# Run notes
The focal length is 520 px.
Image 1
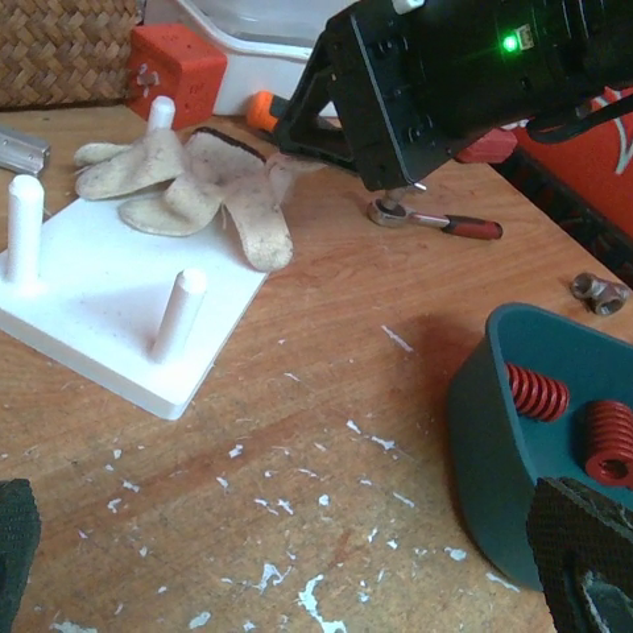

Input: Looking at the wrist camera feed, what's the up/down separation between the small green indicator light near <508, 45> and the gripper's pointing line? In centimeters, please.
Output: Jog 8.1 cm up.
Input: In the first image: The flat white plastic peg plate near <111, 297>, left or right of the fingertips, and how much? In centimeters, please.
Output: Close to 8.9 cm left.
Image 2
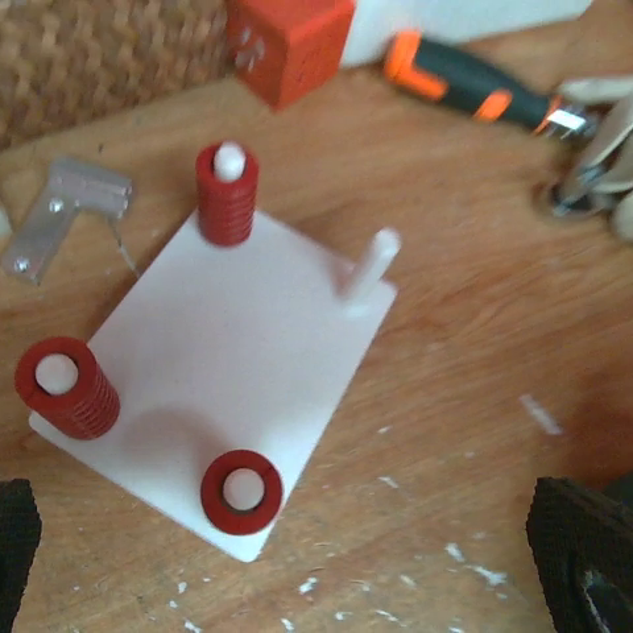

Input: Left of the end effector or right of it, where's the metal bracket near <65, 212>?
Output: Going by the photo, left.
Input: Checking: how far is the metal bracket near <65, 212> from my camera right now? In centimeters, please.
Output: Its depth is about 28.4 cm.
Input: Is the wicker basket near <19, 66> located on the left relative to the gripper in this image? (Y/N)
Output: Y.
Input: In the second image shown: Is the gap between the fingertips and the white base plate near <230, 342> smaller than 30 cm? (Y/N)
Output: Y.
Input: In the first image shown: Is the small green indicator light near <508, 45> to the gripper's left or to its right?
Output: It's right for the small green indicator light near <508, 45>.
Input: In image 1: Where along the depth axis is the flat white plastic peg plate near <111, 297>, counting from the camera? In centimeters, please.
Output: It's about 26.7 cm away.
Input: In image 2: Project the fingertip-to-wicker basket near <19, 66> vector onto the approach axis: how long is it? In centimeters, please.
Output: Around 21.4 cm to go.
